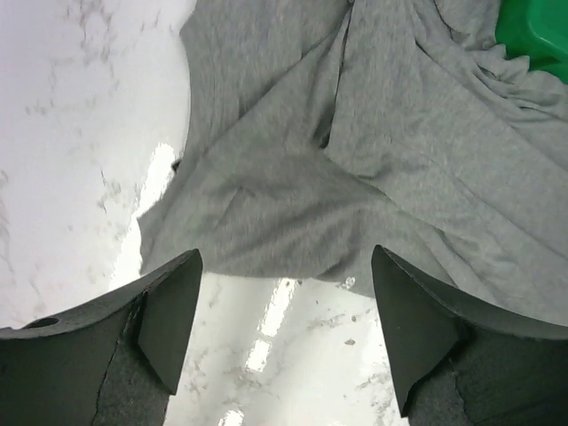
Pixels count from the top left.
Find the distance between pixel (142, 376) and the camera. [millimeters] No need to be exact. 90 millimeters
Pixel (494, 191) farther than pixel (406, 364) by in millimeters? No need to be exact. 249 millimeters
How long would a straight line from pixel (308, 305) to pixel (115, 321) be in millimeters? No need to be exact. 269 millimeters
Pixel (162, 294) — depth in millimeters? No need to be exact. 104 millimeters
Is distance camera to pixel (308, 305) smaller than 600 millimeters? yes
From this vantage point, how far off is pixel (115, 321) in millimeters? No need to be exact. 77 millimeters
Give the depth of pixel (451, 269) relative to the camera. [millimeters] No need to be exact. 359 millimeters
